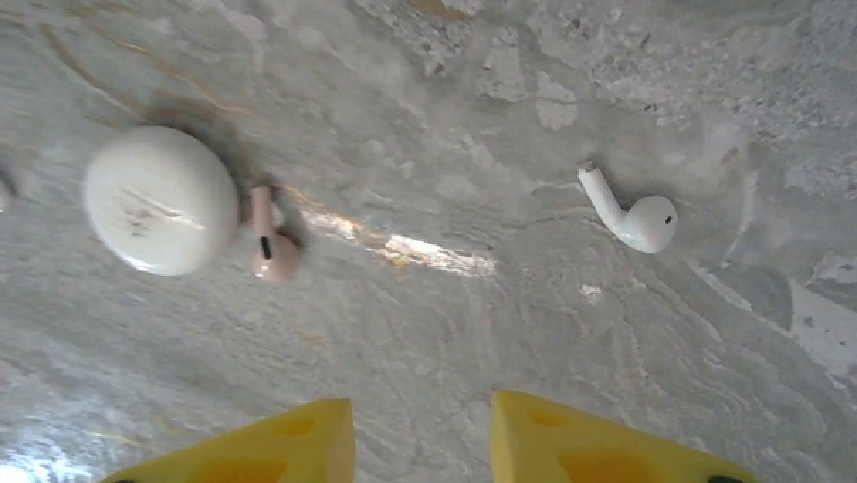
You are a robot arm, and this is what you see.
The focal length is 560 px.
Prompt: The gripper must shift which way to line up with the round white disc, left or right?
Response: Left

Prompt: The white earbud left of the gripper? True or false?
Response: False

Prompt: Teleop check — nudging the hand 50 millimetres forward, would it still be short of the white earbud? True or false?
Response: True

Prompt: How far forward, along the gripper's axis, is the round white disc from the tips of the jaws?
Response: Approximately 83 millimetres

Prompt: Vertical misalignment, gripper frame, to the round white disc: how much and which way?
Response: 4 millimetres up

